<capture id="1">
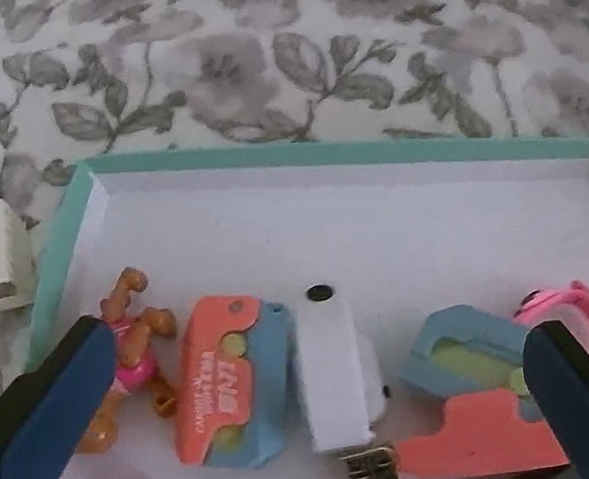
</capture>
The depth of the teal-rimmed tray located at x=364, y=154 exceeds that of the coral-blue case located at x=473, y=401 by 62 mm.
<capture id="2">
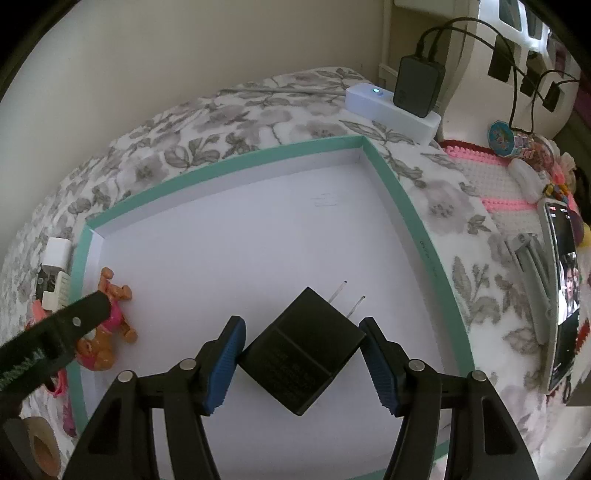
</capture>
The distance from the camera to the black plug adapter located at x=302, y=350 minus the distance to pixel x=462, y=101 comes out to -73 mm.
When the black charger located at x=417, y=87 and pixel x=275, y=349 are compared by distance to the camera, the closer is pixel x=275, y=349.
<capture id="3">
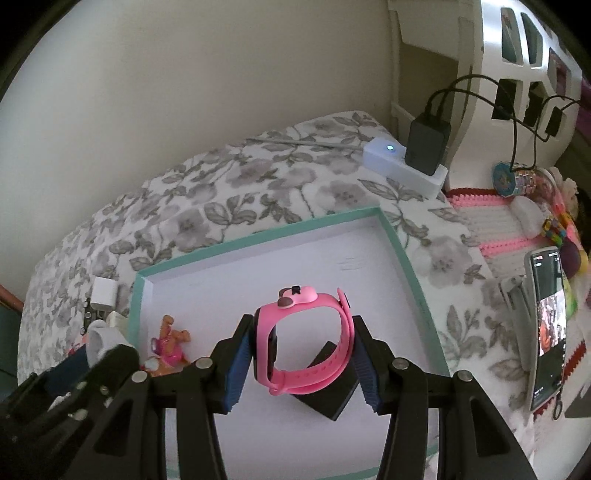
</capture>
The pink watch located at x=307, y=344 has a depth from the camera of 188 mm.
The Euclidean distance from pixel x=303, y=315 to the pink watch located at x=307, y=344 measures 26 mm.
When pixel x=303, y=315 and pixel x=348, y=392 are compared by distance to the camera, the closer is pixel x=348, y=392.
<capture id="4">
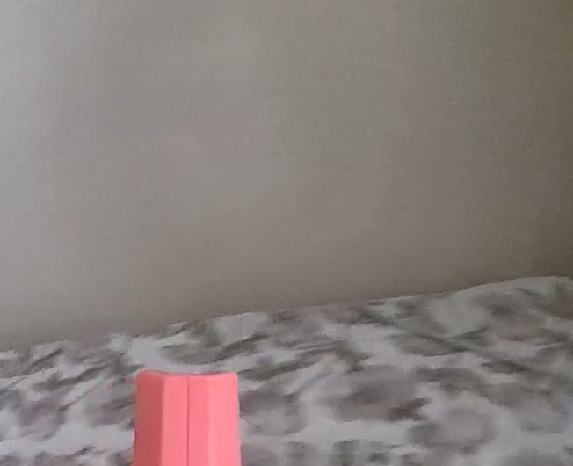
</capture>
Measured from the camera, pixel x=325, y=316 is 507 mm away.
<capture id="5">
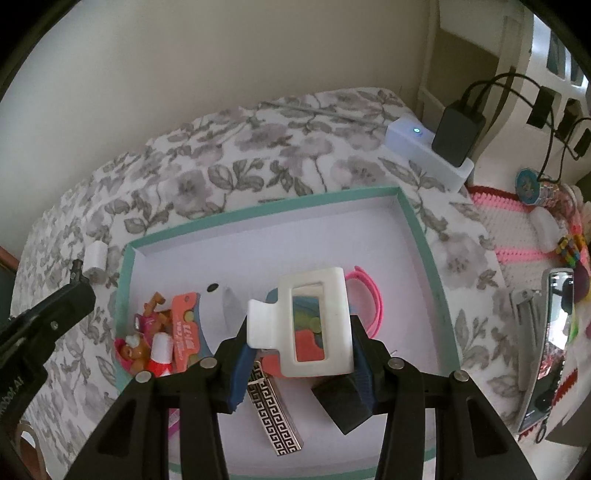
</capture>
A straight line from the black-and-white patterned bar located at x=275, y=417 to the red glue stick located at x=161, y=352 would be 102 mm long.
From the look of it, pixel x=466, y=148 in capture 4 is 511 mm from the camera.
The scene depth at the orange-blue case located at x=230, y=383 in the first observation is 179 mm.
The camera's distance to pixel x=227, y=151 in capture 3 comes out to 373 mm.
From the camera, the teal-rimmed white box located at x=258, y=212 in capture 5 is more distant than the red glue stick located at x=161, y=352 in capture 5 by 52 mm.
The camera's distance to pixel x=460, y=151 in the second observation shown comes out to 208 mm.
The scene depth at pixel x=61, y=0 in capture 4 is 440 mm.
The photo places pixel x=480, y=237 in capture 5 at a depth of 189 mm.
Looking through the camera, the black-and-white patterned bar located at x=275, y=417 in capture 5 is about 135 mm away.
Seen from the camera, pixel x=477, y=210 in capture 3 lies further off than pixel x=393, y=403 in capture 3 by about 178 mm.
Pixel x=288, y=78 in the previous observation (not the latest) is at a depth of 483 mm.
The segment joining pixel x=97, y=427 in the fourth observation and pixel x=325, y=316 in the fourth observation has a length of 232 mm.
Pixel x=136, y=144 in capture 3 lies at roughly 349 mm from the camera.
